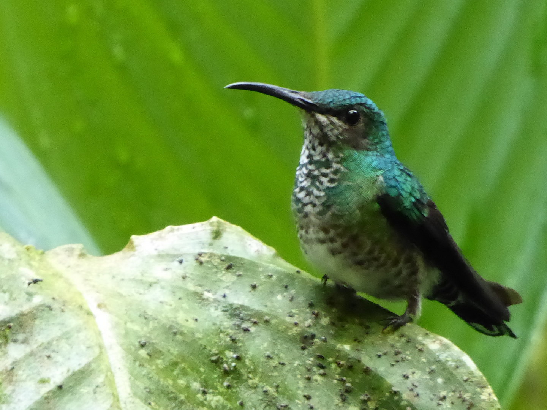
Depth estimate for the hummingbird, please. 9.6 in
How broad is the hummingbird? 1.5 in
